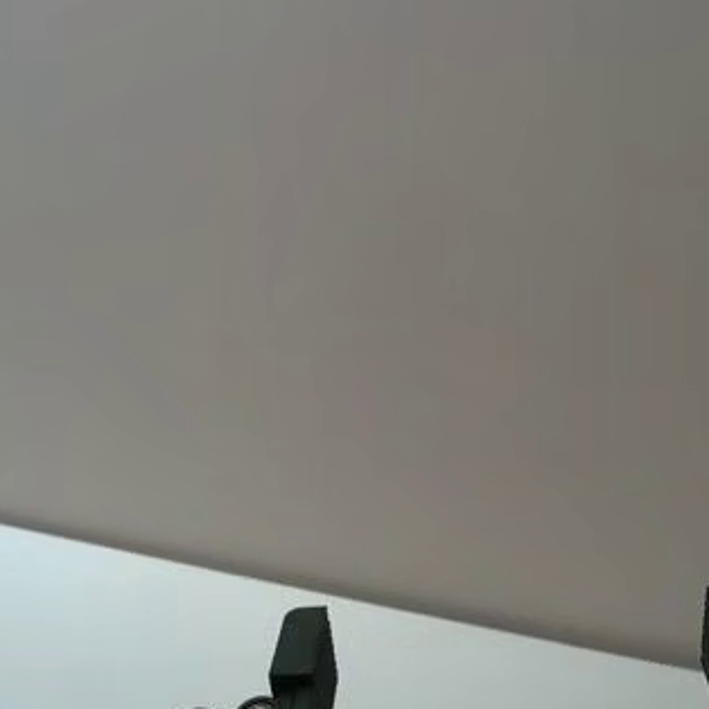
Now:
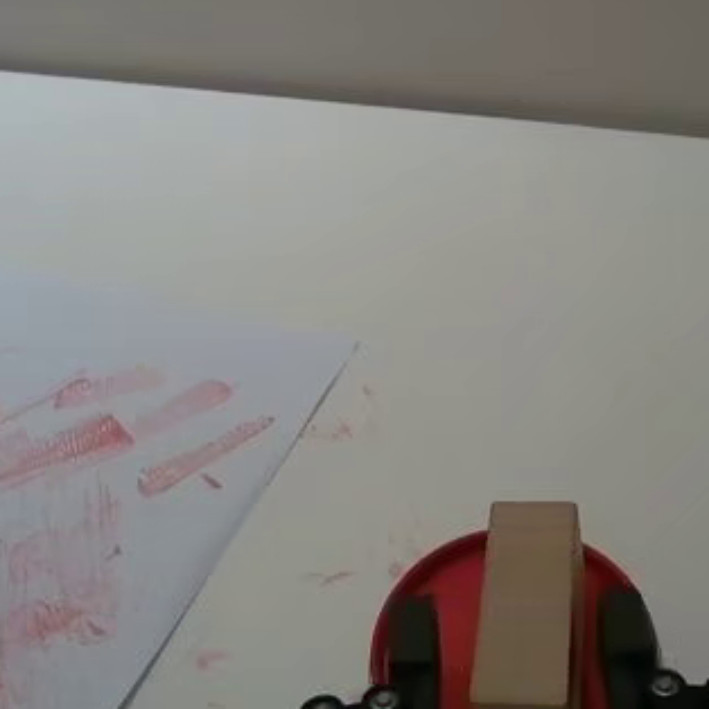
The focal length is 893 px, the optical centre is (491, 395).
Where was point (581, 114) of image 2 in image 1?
[559, 634]
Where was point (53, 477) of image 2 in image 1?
out of view
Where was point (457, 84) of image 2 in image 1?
[465, 603]
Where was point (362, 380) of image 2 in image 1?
out of view
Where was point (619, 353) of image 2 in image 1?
out of view
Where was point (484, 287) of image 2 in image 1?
out of view
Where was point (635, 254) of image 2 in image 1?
out of view
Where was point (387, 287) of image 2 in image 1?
out of view
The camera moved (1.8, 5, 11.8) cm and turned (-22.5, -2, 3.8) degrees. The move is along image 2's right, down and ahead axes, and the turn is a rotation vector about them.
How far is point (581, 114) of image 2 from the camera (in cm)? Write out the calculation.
Same point in image 1: (559, 634)
Lens distortion: small
Without the rotation = (559, 634) rotated by (22.5, 2, -3.8) degrees = (593, 272)
Shift in y = 272 − 114 = 158 px
Pixels from centre = 272 − 395 = -123 px
Depth = (focal length × move down − pixels from centre × move ahead) ÷ shift = (893 × 5 − (-123) × 11.8) ÷ 158 = (4465 − (-1451.4)) ÷ 158 = 5916.4 ÷ 158 = 37.4 cm
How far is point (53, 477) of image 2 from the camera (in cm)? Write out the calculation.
Same point in image 1: out of view, so can't triangulate
Depth by eye ≈ 25.2 cm
